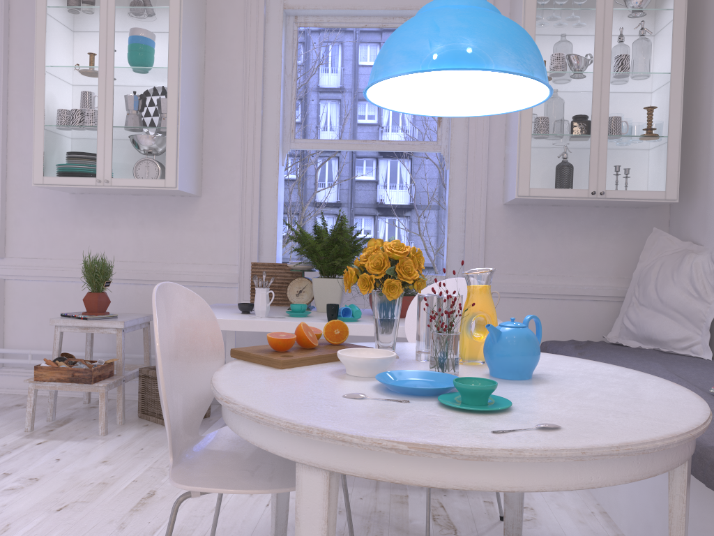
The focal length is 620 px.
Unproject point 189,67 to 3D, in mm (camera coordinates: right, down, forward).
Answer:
(-936, -1119, 3450)

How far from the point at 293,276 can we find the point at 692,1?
262 centimetres

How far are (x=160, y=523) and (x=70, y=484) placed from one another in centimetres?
55

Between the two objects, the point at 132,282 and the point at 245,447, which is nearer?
the point at 245,447

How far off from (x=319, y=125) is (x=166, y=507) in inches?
94.8

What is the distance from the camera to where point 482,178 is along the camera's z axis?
3601mm

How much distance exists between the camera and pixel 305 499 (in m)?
1.10

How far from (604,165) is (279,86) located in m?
1.90

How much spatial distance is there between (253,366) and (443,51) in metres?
0.96

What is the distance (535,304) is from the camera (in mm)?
3605

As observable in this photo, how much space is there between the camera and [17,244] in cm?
381

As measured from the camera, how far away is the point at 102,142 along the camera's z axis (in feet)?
11.0

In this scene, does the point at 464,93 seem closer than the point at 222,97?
Yes

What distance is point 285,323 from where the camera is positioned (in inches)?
106

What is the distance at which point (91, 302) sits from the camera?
325 cm

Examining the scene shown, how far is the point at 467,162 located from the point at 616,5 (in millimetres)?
1099

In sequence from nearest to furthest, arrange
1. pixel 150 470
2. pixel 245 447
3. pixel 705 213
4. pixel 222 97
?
pixel 245 447
pixel 150 470
pixel 705 213
pixel 222 97

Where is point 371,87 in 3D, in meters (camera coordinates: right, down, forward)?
(0.05, -0.57, 1.96)

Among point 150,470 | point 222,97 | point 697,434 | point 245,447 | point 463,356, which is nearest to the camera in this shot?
point 697,434

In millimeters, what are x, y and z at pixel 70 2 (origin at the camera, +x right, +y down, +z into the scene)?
(-1551, -1438, 3351)

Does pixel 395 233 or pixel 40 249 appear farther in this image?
pixel 395 233

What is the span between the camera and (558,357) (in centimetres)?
187

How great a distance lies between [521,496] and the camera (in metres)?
1.96
